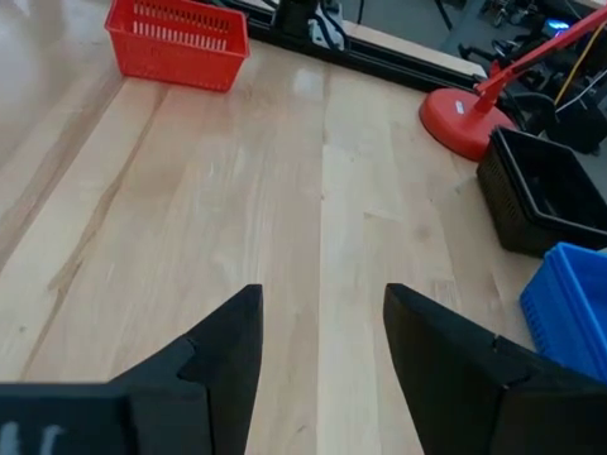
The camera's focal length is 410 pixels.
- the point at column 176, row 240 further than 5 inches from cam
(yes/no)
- Yes
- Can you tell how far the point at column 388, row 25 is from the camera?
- 119.9 inches
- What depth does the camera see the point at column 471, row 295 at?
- 15.8 inches
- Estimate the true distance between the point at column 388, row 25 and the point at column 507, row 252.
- 118.8 inches
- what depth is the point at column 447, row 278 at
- 15.9 inches
